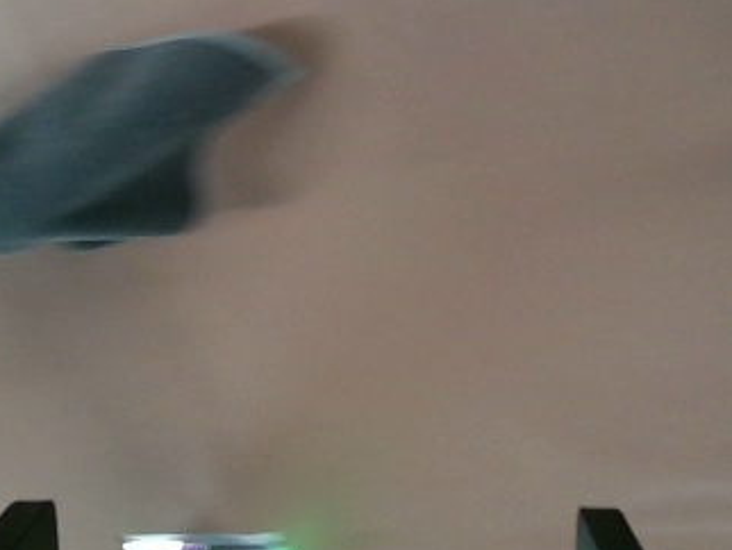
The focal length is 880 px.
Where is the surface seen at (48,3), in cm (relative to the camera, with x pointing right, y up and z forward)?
(-24.8, 21.2, 67.5)

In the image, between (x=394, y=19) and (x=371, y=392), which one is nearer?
(x=394, y=19)

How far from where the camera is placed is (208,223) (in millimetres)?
727

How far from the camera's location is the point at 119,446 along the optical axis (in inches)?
35.90

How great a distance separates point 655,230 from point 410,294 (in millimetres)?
195

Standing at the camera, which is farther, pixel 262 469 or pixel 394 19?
pixel 262 469

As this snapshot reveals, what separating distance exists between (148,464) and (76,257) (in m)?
0.236

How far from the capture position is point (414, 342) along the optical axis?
0.714m

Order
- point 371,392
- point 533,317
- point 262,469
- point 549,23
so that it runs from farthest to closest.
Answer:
point 262,469, point 371,392, point 533,317, point 549,23

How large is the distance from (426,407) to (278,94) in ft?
0.943

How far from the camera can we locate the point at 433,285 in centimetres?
68.0

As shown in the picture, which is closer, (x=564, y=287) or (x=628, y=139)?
(x=628, y=139)

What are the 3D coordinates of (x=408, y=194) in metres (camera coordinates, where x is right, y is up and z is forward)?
(0.031, 0.060, 0.648)

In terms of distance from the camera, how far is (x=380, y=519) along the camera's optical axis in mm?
828

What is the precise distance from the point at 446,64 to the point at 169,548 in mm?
633

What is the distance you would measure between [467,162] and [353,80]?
0.099 metres

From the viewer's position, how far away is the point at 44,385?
906mm

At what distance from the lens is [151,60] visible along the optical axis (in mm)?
626

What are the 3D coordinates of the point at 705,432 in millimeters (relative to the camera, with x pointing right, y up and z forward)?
(254, -118, 662)

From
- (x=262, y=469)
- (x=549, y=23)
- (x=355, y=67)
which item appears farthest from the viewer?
(x=262, y=469)

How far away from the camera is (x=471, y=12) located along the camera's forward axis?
56.3cm

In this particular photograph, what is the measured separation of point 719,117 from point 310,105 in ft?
0.925

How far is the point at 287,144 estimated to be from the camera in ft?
2.174
